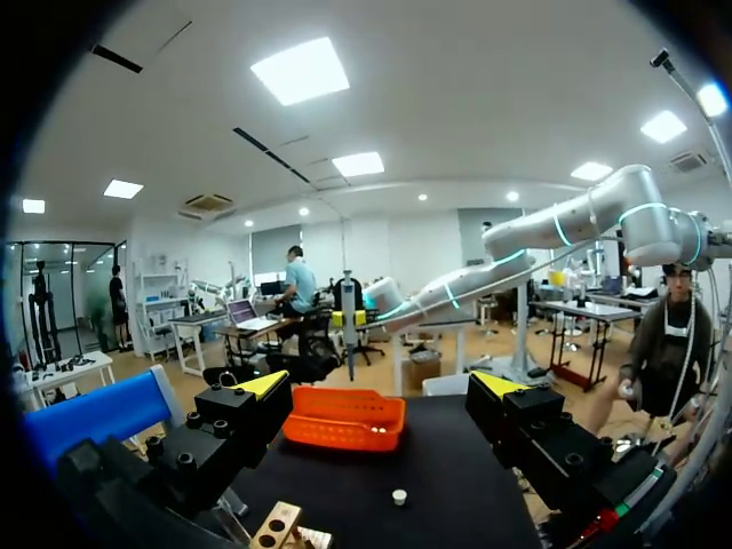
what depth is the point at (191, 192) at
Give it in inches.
approx. 106.1 inches

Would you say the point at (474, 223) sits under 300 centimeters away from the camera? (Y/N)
N

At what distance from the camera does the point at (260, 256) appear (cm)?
approx. 594.2 centimeters

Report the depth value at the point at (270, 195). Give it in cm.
approx. 362.9 centimeters

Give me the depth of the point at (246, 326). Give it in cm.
approx. 192.4 centimeters

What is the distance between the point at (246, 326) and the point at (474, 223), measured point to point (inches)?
approx. 191.8 inches

